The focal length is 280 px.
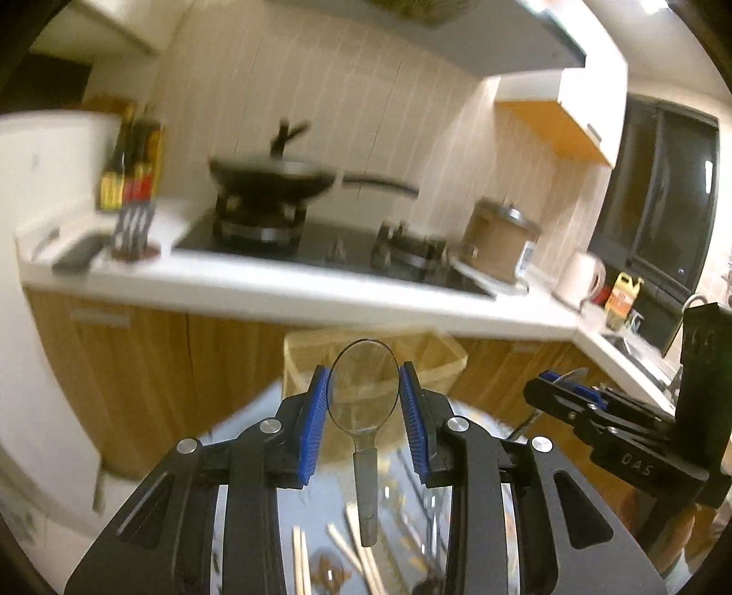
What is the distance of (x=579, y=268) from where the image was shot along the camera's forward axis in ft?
2.904

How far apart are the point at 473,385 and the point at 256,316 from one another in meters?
0.586

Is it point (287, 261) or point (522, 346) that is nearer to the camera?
point (287, 261)

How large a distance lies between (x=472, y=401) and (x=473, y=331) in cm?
31.8

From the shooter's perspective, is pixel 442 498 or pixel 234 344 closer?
pixel 442 498

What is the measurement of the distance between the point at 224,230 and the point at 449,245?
90.0 cm

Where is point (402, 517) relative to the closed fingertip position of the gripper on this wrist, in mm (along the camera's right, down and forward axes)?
(41, 202, 113)

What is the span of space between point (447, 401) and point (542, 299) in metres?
1.020

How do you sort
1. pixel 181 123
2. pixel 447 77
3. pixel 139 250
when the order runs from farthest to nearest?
pixel 447 77, pixel 181 123, pixel 139 250

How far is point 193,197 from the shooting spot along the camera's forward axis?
2.469 feet

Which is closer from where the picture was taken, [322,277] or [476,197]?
[322,277]

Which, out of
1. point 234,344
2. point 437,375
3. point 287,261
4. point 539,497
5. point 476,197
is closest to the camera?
point 539,497

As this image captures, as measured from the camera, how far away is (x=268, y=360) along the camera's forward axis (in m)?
0.466

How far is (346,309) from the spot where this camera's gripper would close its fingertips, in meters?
0.305

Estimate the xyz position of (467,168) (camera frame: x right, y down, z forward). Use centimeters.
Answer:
(41.0, -54.1, 98.9)

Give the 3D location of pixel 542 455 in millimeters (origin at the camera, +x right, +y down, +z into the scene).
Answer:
(49, 42, 58)

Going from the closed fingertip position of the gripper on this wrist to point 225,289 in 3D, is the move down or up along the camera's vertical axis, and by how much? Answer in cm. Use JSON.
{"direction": "up", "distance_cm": 5.3}

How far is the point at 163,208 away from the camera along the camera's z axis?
0.583m

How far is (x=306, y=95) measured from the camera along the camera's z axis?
2.317 feet

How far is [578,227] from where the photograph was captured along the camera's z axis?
1.074 meters

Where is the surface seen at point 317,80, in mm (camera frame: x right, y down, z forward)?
(-154, -713, 687)

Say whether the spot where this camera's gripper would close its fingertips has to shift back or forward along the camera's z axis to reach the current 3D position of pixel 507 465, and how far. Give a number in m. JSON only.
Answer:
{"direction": "back", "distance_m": 0.069}

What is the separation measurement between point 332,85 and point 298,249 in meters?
0.617

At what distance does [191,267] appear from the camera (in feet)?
1.189

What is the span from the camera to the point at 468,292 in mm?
635

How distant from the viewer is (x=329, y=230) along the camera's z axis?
0.765 meters

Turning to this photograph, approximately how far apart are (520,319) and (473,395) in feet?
0.890
